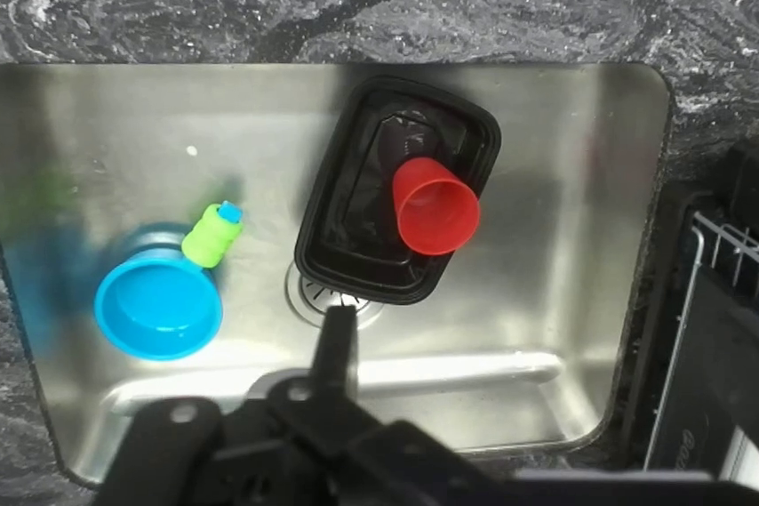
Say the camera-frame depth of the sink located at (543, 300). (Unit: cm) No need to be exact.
76cm

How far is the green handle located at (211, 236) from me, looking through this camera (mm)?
627mm

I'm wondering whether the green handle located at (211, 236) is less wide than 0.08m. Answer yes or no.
yes

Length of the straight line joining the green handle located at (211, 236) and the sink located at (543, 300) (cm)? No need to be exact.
38cm

